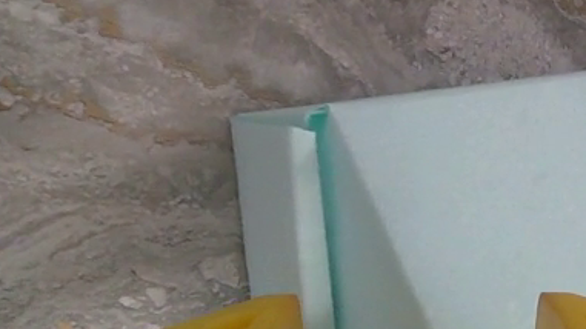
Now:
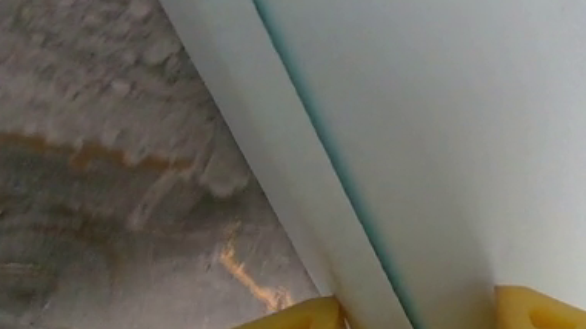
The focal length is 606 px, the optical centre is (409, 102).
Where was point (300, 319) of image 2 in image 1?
on the gripper
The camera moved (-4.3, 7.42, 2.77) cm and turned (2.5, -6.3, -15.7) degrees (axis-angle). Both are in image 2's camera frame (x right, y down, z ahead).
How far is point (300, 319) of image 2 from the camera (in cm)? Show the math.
Match in image 1: it moves with the camera, so can't triangulate
Estimated depth ≈ 8.1 cm
